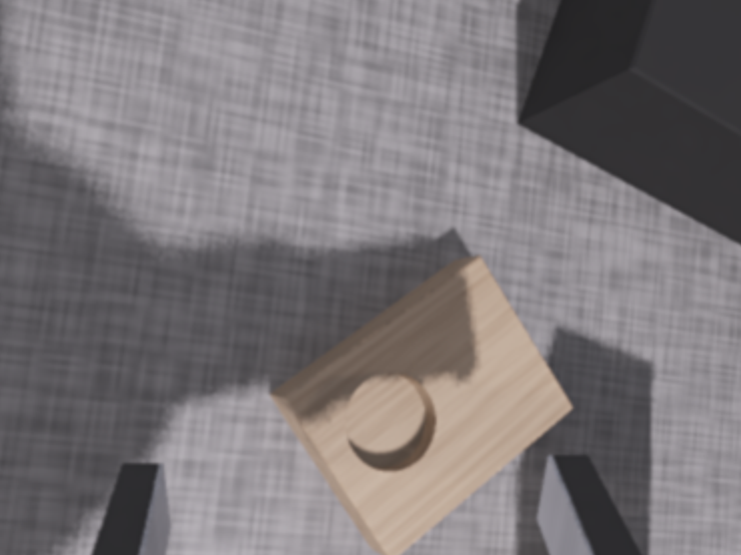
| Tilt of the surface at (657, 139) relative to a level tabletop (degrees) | 90° |
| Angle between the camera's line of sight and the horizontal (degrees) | 68° |
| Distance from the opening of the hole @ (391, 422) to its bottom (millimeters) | 6 mm |
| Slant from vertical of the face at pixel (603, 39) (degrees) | 0° |
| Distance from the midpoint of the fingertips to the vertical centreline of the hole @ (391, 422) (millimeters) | 24 mm |
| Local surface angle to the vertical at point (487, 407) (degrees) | 90° |
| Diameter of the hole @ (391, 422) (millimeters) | 24 mm |
